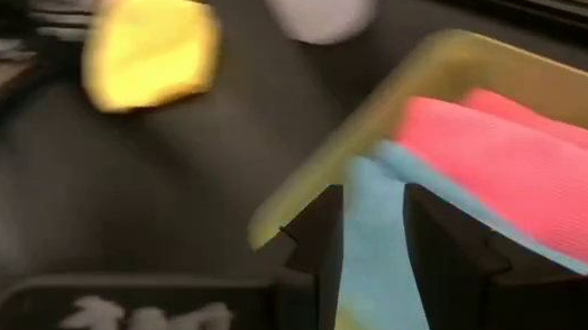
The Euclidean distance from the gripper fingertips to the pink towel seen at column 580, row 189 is 13.0 cm.
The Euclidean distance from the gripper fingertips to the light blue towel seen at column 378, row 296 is 9.2 cm.
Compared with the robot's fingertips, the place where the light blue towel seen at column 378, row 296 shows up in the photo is lower.
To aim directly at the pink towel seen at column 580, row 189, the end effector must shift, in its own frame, down.
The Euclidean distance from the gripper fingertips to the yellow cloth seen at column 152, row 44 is 44.9 cm.
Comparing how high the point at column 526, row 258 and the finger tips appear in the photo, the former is lower.
